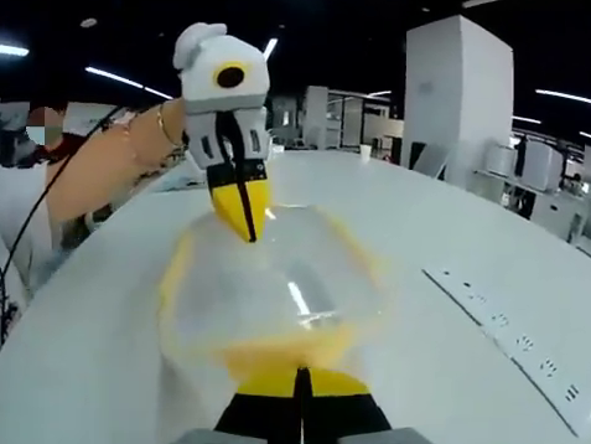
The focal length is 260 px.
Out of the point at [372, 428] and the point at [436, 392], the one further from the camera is the point at [436, 392].
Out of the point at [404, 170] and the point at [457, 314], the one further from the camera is the point at [404, 170].
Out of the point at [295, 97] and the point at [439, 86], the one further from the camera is the point at [295, 97].
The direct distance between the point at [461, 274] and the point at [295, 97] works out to 239 inches.
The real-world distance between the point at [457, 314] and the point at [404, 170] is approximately 44 inches.
